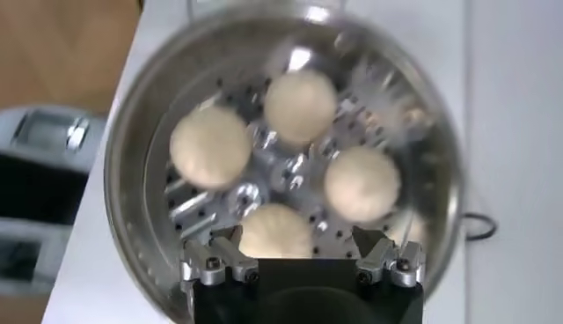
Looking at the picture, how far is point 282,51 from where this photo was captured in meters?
0.32

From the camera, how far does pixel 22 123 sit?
0.95m

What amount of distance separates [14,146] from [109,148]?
1.01m

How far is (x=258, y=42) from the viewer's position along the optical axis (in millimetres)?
305

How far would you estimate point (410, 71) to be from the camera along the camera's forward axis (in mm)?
262

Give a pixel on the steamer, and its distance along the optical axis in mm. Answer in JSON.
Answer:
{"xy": [281, 168], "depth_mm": 308}

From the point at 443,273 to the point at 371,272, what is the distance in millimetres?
136

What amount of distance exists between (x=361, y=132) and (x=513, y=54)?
1.547 ft

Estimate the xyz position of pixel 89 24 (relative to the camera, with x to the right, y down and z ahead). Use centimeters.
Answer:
(-89.0, -64.2, 131.5)

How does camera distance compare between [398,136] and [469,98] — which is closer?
[398,136]

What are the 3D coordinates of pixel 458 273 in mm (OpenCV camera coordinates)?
(282, 175, 469)

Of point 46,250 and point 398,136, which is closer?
point 398,136

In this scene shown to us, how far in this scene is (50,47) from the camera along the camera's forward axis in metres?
1.27

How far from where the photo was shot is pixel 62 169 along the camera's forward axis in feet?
2.83

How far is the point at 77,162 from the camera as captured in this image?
943 millimetres

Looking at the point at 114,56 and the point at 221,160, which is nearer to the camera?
the point at 221,160

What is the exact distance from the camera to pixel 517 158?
51.9 centimetres

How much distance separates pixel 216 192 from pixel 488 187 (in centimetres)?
46.5
